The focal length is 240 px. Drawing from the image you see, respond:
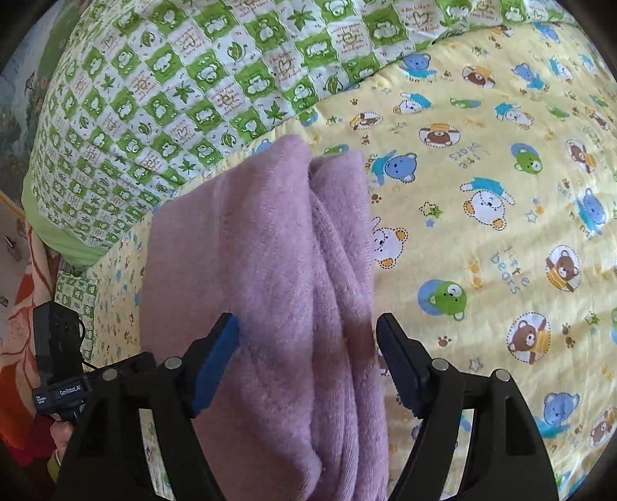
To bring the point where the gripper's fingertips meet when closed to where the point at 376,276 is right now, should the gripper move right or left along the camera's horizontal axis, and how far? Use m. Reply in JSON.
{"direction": "right", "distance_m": 0.043}

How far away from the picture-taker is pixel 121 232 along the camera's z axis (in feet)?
1.458

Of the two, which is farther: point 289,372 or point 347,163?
point 347,163

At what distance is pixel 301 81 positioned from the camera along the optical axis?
0.686 feet

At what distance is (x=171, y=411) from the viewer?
50mm

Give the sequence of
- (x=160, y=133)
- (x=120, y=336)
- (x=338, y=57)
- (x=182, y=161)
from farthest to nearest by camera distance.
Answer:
(x=120, y=336) → (x=182, y=161) → (x=160, y=133) → (x=338, y=57)

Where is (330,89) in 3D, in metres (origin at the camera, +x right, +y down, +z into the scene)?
(0.026, -0.182, 0.215)

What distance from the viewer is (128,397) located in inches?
2.17

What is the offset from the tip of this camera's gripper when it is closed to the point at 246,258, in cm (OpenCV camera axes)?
(-3.5, -3.5, 0.1)

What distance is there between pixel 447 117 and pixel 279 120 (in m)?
0.191

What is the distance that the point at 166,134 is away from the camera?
25.3 cm

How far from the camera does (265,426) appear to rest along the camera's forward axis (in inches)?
4.06

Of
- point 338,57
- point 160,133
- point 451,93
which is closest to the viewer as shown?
point 451,93

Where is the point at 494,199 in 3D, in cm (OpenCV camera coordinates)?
(11.7, -3.4, 11.0)

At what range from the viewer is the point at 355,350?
114 millimetres

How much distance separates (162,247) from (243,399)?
0.618 ft

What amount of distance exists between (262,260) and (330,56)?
0.223 metres

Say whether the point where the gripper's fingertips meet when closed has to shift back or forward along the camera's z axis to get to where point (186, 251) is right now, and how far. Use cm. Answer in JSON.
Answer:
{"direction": "forward", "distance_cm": 6.8}

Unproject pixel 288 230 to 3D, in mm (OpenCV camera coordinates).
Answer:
(-10, -13, 131)

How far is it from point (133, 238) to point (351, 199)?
0.452 meters

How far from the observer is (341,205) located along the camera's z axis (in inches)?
5.76

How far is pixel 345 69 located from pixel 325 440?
0.309m

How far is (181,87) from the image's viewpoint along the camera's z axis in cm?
20.1

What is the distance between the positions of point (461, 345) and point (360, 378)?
60 mm

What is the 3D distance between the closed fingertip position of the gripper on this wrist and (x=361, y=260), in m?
0.045

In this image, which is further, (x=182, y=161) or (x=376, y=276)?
(x=182, y=161)
